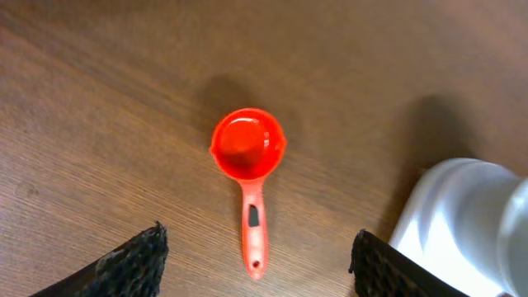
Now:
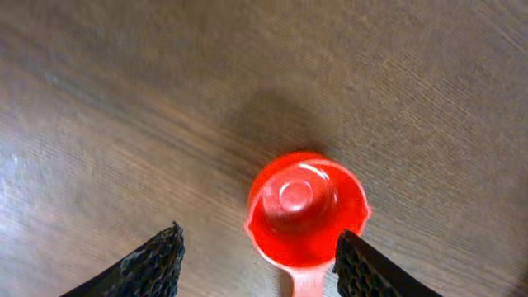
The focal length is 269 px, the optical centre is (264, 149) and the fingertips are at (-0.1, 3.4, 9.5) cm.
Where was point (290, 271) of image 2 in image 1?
[239, 182]
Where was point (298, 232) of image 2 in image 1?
[244, 164]
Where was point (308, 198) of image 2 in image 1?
[249, 141]
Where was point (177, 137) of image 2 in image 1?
[163, 105]
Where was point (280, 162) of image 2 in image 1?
[230, 115]
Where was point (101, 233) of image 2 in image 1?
[111, 169]
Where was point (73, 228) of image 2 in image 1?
[91, 166]
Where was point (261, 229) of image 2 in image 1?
[220, 155]
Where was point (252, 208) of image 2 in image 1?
[213, 141]
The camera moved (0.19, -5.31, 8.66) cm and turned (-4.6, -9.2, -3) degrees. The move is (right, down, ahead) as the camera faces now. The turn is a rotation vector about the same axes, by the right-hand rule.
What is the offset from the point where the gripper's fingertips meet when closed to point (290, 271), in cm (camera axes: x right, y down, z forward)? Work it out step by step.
Same point in image 1: (239, 182)
Lens distortion: small
Corrected for the turn = (239, 182) rotated by (4.6, 9.2, 3) degrees = (281, 160)
Disparity in y = 160 - 271 = -111 px
Pixels from centre = 160 - 149 = 11 px
Depth = (focal length * move down - pixels from centre * move ahead) / disparity = (269 * (-5.31) - 11 * 8.66) / (-111) = (-1428.39 - 95.26) / (-111) = -1523.65 / (-111) = 13.7 cm
Right of the camera = (x - centre x) * depth / focal length = (290 - 264) * 13.7 / 269 = 1.3 cm
Down from the camera = (y - centre y) * depth / focal length = (271 - 149) * 13.7 / 269 = 6.2 cm
Offset = (right, down, depth) - fingertips = (1.3, 6.2, 13.7) - (-0.1, 3.4, 9.5) = (1.4, 2.8, 4.2) cm
Between the fingers? no
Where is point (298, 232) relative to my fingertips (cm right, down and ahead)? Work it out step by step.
Same point in image 1: (244, 164)
Lens distortion: small
Corrected for the turn = (244, 164) rotated by (4.6, 9.2, 3) degrees = (287, 142)
Disparity in y = 142 - 232 = -90 px
Pixels from centre = 142 - 149 = -7 px
Depth = (focal length * move down - pixels from centre * move ahead) / disparity = (269 * (-5.31) - (-7) * 8.66) / (-90) = (-1428.39 - (-60.62)) / (-90) = -1367.77 / (-90) = 15.2 cm
Right of the camera = (x - centre x) * depth / focal length = (298 - 264) * 15.2 / 269 = 1.9 cm
Down from the camera = (y - centre y) * depth / focal length = (232 - 149) * 15.2 / 269 = 4.7 cm
Offset = (right, down, depth) - fingertips = (1.9, 4.7, 15.2) - (-0.1, 3.4, 9.5) = (2.0, 1.3, 5.7) cm
Between the fingers? no
